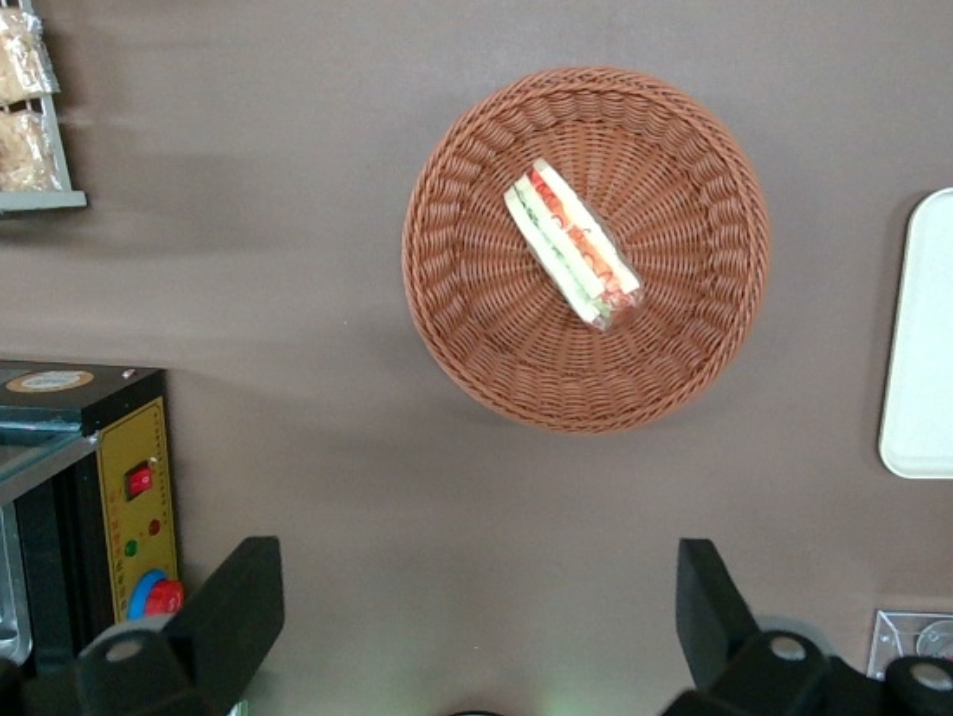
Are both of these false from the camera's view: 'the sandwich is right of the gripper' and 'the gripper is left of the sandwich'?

no

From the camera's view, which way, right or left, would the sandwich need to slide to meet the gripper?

left

